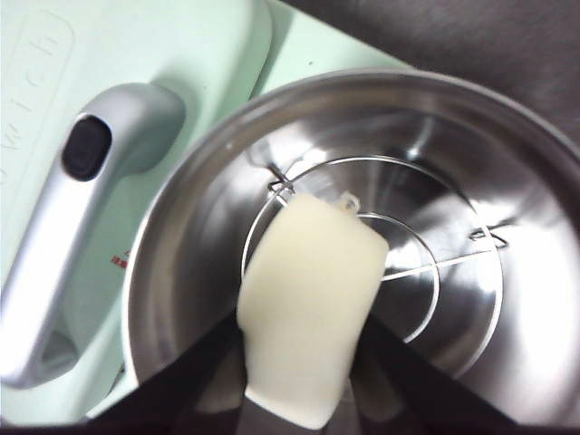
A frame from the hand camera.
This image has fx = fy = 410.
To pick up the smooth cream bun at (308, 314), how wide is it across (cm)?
Close to 3.2 centimetres.
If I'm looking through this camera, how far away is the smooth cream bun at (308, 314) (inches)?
The camera is 4.0 inches from the smooth cream bun at (308, 314).
